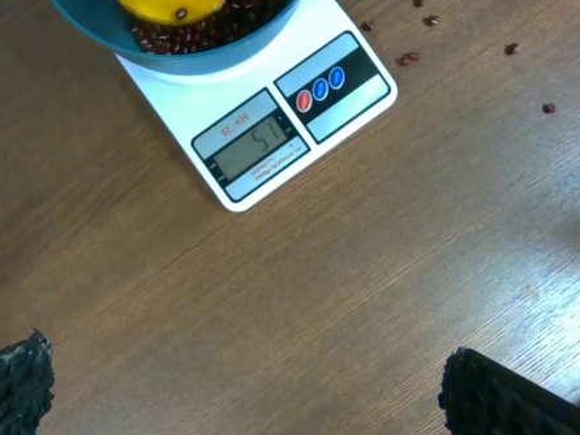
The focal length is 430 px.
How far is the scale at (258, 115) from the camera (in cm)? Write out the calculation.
Real span ~ 15.2 cm
Edge pixels: (176, 138), (347, 17)
Apparent span = sqrt((347 - 176)**2 + (138 - 17)**2) = 209 px
Depth = focal length * real span / apparent span = 430 * 15.2 / 209 = 31.3 cm
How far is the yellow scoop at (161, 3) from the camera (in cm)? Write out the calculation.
Real span ~ 6.7 cm
Edge pixels: (121, 3), (222, 3)
Apparent span = 222 - 121 = 101 px
Depth = focal length * real span / apparent span = 430 * 6.7 / 101 = 28.5 cm
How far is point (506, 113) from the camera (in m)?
0.317
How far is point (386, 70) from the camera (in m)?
0.308
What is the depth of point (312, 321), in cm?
30.9
